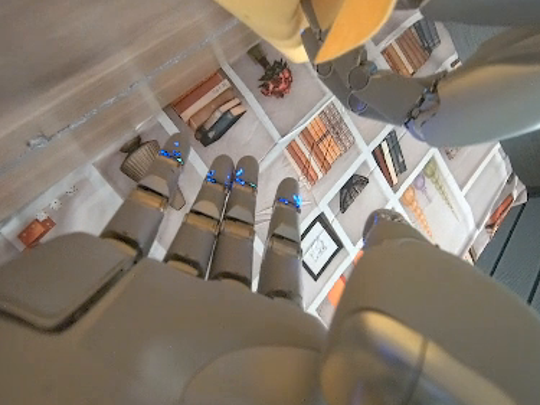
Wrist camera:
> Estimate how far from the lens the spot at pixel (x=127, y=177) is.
49.0 cm
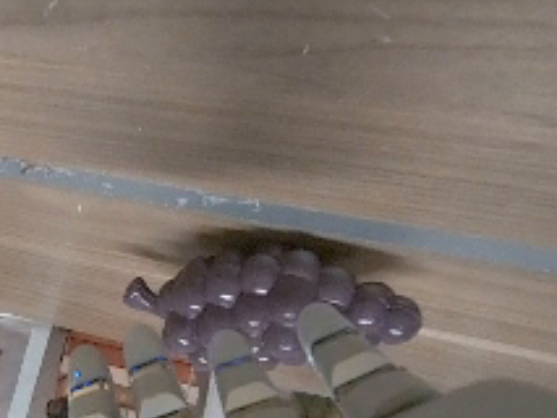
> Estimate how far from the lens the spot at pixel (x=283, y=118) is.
22.4 cm
